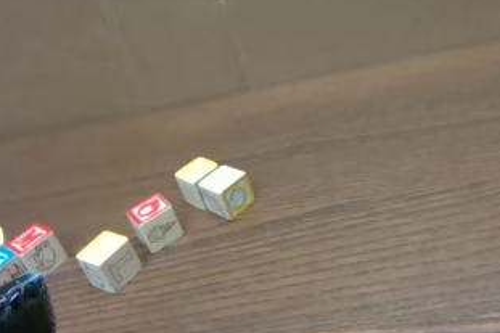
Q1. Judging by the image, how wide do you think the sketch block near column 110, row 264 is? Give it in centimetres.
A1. 4.1

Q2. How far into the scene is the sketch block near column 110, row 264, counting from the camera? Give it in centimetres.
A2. 38.1

